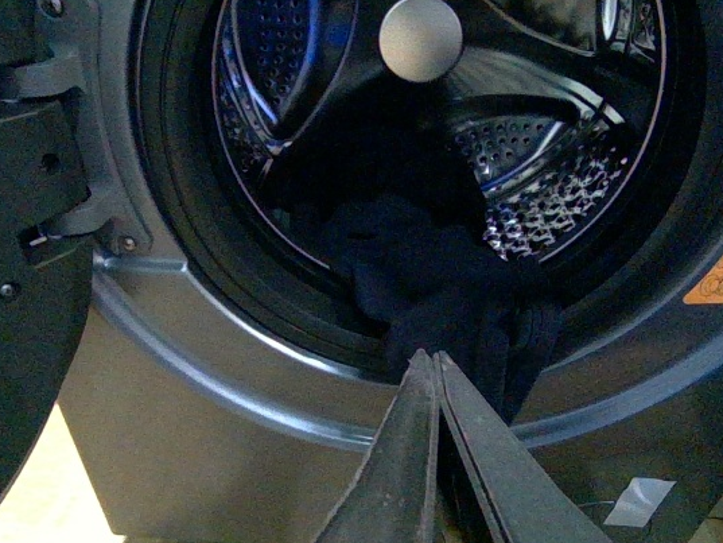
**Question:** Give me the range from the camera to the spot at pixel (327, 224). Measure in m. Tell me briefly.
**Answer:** Approximately 0.582 metres.

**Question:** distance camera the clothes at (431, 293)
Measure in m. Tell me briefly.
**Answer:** Roughly 0.444 metres from the viewpoint.

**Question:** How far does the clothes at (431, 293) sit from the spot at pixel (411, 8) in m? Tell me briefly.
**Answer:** ~0.419 metres

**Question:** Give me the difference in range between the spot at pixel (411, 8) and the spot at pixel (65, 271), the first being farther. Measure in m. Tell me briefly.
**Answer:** About 0.342 metres further away.

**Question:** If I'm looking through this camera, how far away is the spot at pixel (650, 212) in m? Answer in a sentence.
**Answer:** Its depth is about 0.363 metres.

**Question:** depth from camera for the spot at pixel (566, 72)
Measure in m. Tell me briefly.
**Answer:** About 0.723 metres from the camera.

